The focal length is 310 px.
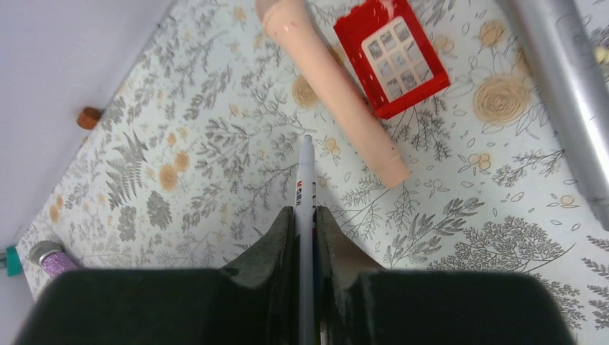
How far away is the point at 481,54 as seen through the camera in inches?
10.13

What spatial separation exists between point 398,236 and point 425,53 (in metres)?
0.17

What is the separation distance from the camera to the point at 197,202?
436 millimetres

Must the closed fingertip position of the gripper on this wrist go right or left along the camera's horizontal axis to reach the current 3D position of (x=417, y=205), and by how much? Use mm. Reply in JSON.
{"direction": "right", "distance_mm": 105}

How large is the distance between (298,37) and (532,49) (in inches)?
7.55

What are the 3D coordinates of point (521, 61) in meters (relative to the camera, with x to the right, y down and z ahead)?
(0.170, -0.091, 0.245)

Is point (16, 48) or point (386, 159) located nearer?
point (386, 159)

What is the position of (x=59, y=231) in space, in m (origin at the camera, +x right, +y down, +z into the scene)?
(-0.523, 0.116, 0.646)

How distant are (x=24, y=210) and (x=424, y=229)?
0.84 metres

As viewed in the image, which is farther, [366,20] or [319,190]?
[319,190]

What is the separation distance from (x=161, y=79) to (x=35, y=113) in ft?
0.73

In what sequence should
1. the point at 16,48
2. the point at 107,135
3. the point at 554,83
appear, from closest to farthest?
1. the point at 554,83
2. the point at 16,48
3. the point at 107,135

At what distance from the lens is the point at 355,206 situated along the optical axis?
1.057ft

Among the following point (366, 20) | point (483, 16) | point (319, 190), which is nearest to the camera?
point (483, 16)

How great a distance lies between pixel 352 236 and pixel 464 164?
5.09 inches

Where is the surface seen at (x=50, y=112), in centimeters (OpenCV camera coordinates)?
(-42.0, -10.4, 50.2)

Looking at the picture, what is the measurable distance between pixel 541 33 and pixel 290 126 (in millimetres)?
233

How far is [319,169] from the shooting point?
1.111 ft

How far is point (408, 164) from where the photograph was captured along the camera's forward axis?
0.29 metres

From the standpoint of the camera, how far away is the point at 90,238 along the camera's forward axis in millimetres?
586

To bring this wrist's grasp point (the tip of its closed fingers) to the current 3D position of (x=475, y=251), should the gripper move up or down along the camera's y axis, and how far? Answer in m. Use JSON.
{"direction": "down", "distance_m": 0.048}

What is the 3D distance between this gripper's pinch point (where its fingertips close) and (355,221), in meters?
0.18

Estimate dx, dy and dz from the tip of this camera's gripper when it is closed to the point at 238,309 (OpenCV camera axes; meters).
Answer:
(-0.007, -0.004, -0.116)

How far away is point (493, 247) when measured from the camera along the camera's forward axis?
10.41 inches

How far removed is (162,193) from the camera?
18.59 inches

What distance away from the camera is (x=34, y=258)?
607 mm

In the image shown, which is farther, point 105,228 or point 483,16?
point 105,228
